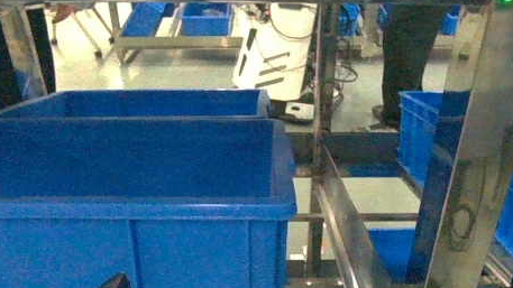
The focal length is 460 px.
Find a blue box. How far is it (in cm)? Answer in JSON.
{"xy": [110, 104], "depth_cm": 101.1}
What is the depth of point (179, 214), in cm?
36.4
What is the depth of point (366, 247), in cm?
60.6
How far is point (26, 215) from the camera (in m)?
0.36
